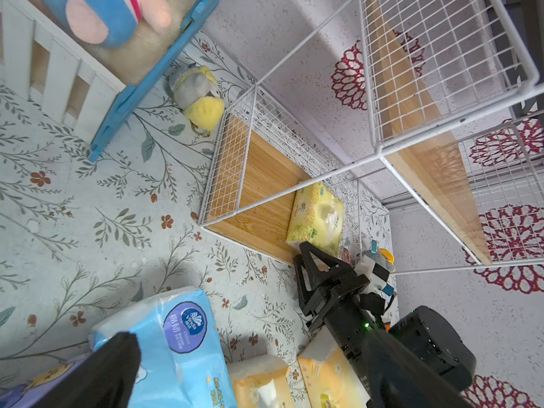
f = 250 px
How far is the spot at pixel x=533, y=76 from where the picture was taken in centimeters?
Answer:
The camera sees the spot at pixel x=533, y=76 at a depth of 12.6 cm.
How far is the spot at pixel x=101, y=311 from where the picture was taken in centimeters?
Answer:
The camera sees the spot at pixel x=101, y=311 at a depth of 23.4 cm.
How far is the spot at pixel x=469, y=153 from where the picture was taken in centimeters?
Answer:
The camera sees the spot at pixel x=469, y=153 at a depth of 69.2 cm.
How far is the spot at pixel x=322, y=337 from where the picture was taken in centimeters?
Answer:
The camera sees the spot at pixel x=322, y=337 at a depth of 41.7 cm.
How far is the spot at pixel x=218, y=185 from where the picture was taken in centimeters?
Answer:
The camera sees the spot at pixel x=218, y=185 at a depth of 33.4 cm.
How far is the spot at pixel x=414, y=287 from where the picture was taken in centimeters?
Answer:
The camera sees the spot at pixel x=414, y=287 at a depth of 79.6 cm.
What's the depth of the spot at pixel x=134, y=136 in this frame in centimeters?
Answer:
As far as I can tell, the spot at pixel x=134, y=136 is 29.8 cm from the camera.
